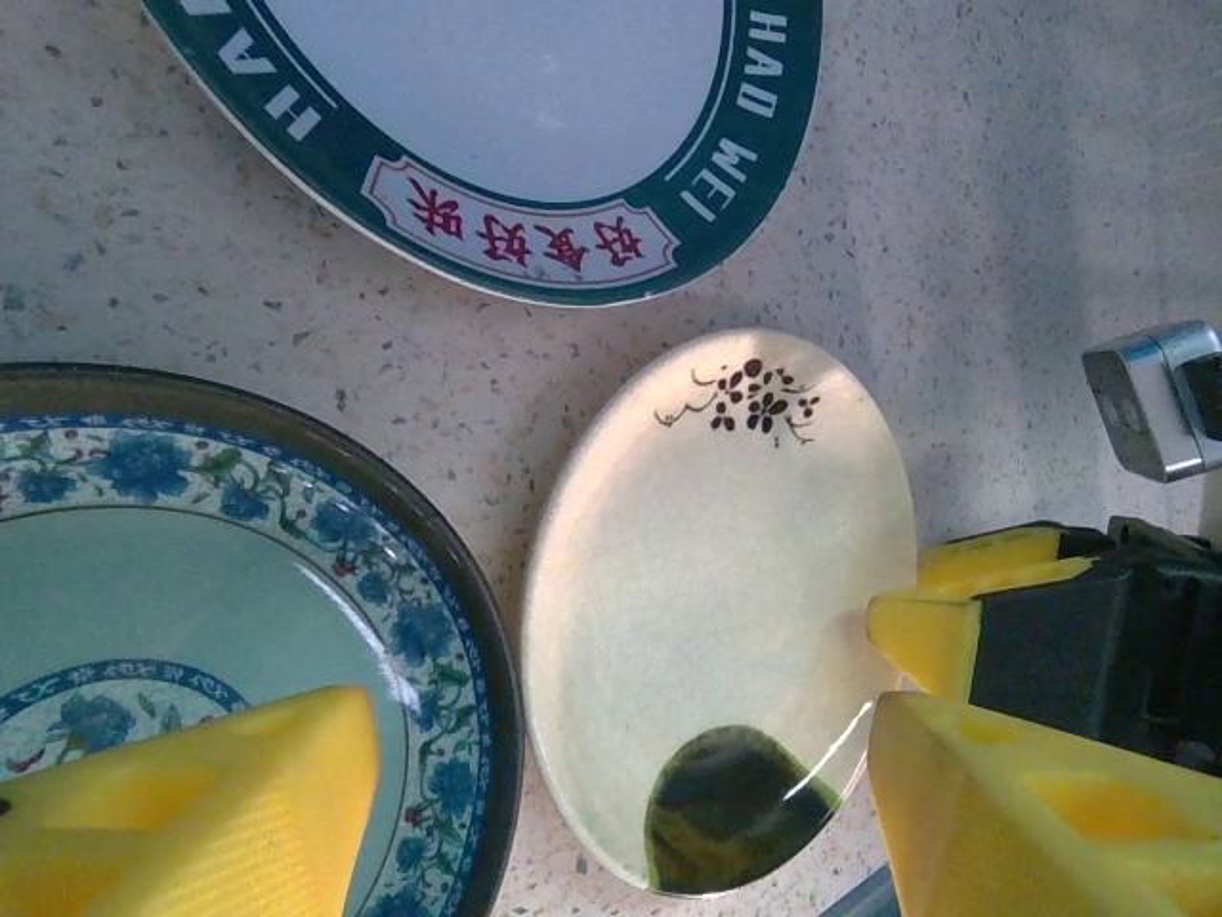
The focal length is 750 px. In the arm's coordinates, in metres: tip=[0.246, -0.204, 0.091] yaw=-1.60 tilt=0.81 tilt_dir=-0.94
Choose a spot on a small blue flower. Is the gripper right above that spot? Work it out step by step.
Small blue flower: at (142, 467)
Where the gripper would land: (399, 626)
Offset right in the image ≈ -0.044 m
Offset up in the image ≈ 0.033 m
Image right, in the arm's axes = (cos(yaw), sin(yaw)) = (cos(-1.60), sin(-1.60)) = (-0.029, -1.000)
Image up, in the arm's axes = (-sin(yaw), cos(yaw)) = (1.000, -0.029)
Move = offset right × image right + offset up × image up = -0.044 × (-0.029, -1.000) + 0.033 × (1.000, -0.029) = (0.034, 0.043) m
Goal = tip + move = (0.246, -0.204) + (0.034, 0.043) = (0.280, -0.161) m
Length of the move = √(0.034² + 0.043²) = 0.055 m
Lined up (within 0.02 m)? 0.055 ≥ 0.02, so no
